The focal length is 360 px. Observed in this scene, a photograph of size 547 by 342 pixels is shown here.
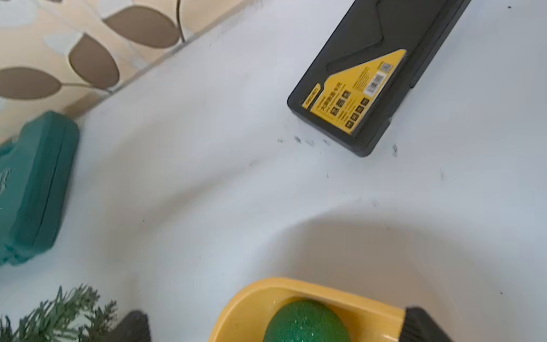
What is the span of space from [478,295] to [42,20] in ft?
1.809

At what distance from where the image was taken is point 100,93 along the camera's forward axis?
0.572m

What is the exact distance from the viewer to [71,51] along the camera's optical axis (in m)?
0.500

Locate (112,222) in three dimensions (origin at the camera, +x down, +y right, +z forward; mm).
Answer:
(55, -194, 440)

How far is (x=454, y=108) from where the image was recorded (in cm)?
27.8

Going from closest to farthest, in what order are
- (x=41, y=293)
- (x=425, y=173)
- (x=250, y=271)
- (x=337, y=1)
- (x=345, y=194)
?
(x=425, y=173)
(x=345, y=194)
(x=250, y=271)
(x=337, y=1)
(x=41, y=293)

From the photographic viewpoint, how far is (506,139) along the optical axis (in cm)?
25.4

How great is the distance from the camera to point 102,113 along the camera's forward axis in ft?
1.785

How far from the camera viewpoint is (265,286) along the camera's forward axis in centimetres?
24.2

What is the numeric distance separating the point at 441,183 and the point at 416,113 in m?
0.058

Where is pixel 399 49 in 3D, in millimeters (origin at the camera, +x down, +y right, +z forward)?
(-93, 102, 285)

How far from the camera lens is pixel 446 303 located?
0.243m

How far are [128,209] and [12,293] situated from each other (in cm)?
21.7

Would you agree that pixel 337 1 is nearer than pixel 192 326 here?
No

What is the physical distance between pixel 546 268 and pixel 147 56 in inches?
20.16

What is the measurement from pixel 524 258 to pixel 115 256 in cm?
38.2

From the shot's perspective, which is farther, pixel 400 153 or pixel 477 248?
pixel 400 153

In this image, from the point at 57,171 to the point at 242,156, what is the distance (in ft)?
1.036

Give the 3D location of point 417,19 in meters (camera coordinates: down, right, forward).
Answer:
(-0.117, 0.118, 0.286)

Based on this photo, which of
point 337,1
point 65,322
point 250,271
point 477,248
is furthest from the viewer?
point 337,1

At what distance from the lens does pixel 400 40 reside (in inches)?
11.28

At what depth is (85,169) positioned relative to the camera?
0.514 metres

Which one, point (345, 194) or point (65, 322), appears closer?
point (65, 322)
